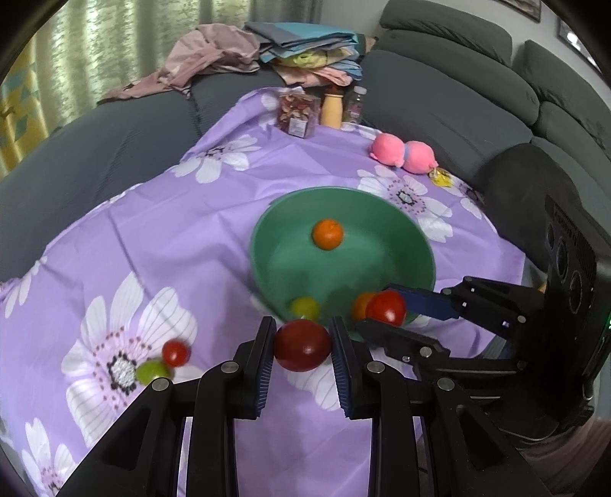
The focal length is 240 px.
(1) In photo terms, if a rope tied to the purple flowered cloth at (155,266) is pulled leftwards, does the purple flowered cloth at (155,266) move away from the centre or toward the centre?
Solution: away from the centre
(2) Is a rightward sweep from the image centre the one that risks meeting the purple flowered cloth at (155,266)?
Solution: no
